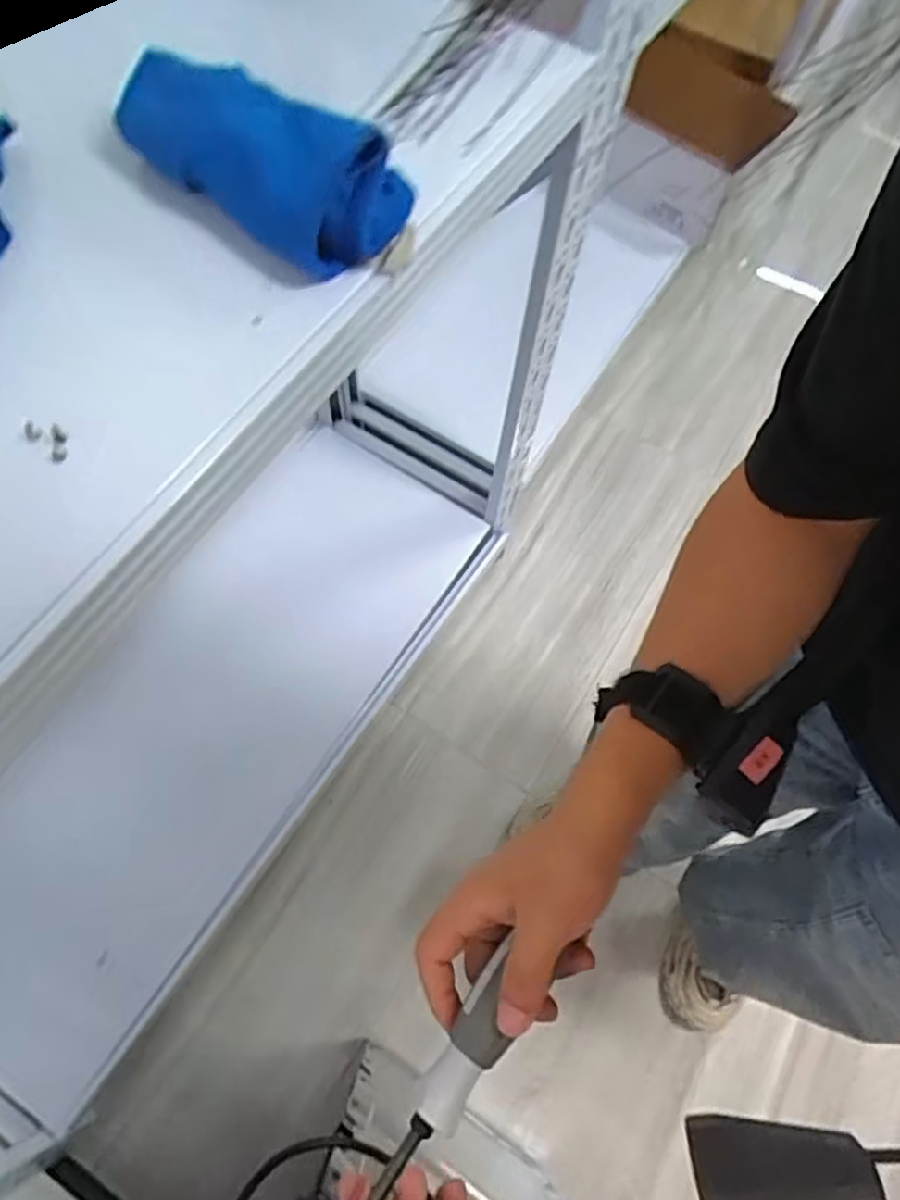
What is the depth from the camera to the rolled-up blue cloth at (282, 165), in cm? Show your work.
Edge pixels: (139, 58), (395, 241)
Real size across the view: about 21.2 cm
Apparent size = sqrt((395 - 139)^2 + (241 - 58)^2) = 315 px
Focal length: about 720 px
Distance = focal length * real size / apparent size = 720 * 21.2 / 315 = 48.5 cm
